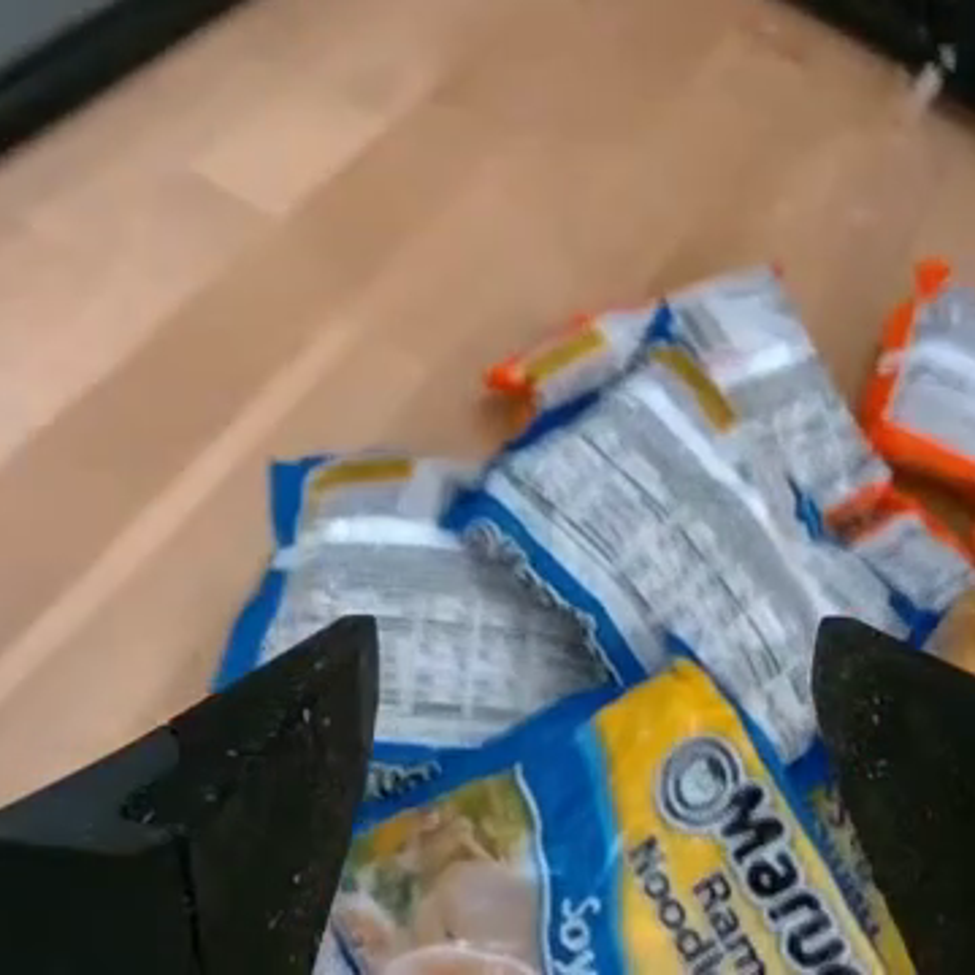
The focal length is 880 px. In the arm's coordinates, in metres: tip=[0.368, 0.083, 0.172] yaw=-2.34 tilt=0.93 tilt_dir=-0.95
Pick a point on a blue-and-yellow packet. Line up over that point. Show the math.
Blue-and-yellow packet: pixel (681, 830)
Going straight down, the gripper lands at: (441, 835)
Error right in the picture ≈ 0.052 m
Error up in the picture ≈ 0.001 m
Picture right, in the arm's axes = (cos(yaw), sin(yaw)) = (cos(-2.34), sin(-2.34)) = (-0.696, -0.718)
Picture up, in the arm's axes = (-sin(yaw), cos(yaw)) = (0.718, -0.696)
Move = error right * picture right + error up * picture up = 0.052 * (-0.696, -0.718) + 0.001 * (0.718, -0.696) = (-0.035, -0.038) m
Goal = tip + move = (0.368, 0.083) + (-0.035, -0.038) = (0.333, 0.045) m
Distance to move = sqrt((-0.035)^2 + (-0.038)^2) = 0.052 m
Lined up to begin with (within 0.02 m)? 0.052 >= 0.02, so no
